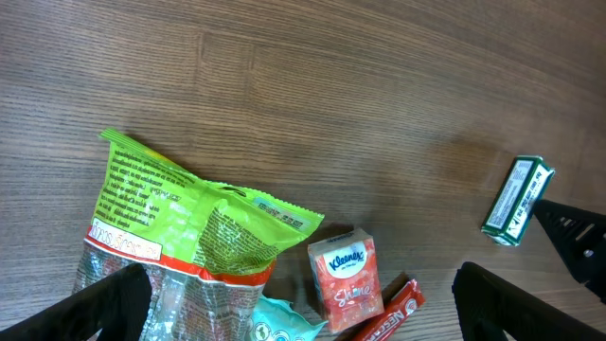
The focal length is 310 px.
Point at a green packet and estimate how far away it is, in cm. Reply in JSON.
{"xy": [209, 228], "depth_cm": 18.7}
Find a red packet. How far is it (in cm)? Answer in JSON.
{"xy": [342, 255], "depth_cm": 24.3}
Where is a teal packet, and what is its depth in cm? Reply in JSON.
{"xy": [278, 325], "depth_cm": 23.2}
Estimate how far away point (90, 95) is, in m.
0.19
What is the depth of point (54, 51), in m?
0.18
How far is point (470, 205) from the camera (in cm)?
33.1
